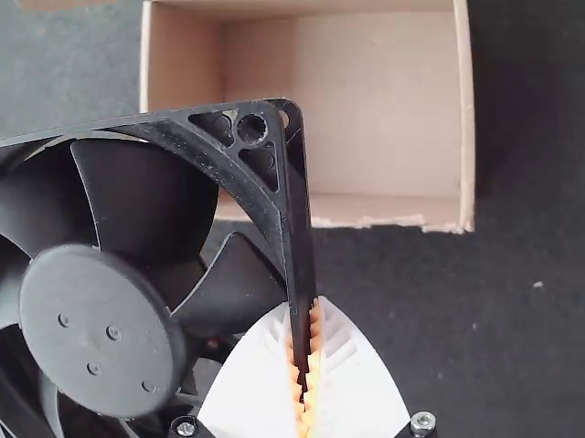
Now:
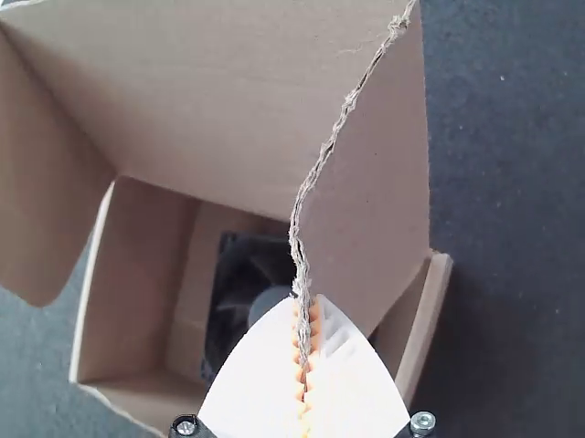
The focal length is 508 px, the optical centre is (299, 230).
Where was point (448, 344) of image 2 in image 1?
[485, 83]
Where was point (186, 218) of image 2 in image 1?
[218, 51]
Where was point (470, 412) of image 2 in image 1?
[527, 141]
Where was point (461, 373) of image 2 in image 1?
[505, 106]
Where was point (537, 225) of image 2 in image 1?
out of view
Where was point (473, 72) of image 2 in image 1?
out of view
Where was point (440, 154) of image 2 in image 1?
out of view
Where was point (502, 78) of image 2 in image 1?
out of view
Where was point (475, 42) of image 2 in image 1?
out of view
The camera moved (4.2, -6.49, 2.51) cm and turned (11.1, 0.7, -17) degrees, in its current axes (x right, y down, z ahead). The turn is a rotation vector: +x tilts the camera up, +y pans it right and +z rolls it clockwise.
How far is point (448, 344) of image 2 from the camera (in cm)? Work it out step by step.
Same point in image 1: (485, 83)
Lens distortion: too large to triangulate
Estimated depth ≈ 27.1 cm
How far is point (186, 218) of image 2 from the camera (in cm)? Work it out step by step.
Same point in image 1: (218, 51)
Lens distortion: too large to triangulate
Estimated depth ≈ 32.4 cm
